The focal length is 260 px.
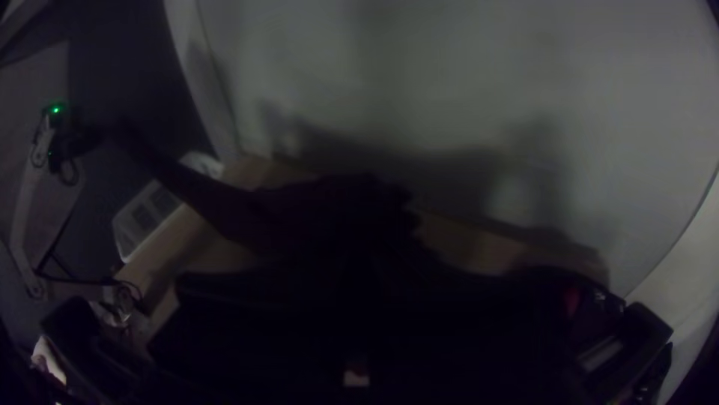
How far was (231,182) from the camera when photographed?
0.81 metres

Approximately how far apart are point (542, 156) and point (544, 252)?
21.3 centimetres

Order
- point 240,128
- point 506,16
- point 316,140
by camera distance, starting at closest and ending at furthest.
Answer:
point 506,16, point 316,140, point 240,128

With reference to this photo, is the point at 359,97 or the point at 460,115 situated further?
the point at 359,97

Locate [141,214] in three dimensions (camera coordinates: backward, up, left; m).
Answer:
(-0.858, -0.195, 1.010)

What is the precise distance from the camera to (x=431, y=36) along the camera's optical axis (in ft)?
1.53

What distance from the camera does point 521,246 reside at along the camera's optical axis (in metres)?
0.47

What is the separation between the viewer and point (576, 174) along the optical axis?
428 millimetres

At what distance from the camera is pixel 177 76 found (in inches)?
53.26

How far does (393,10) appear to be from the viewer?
0.47 m

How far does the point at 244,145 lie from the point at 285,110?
538 millimetres

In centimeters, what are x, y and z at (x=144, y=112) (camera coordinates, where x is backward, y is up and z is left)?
(-126.8, 41.0, 147.7)

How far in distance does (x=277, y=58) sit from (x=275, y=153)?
481 millimetres

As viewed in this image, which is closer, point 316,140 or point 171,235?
point 171,235

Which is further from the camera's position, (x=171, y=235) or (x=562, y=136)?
(x=171, y=235)

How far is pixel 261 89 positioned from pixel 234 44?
23.1cm

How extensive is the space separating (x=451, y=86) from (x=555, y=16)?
280 millimetres

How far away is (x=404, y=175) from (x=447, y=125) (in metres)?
0.23

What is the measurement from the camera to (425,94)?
0.56 metres

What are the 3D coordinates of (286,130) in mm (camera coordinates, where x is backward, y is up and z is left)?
(-974, 161, 289)

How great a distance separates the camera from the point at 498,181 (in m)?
0.57

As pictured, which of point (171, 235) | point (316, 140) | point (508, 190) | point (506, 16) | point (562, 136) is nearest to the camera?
point (506, 16)

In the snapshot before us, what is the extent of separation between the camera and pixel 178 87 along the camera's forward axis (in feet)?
4.58
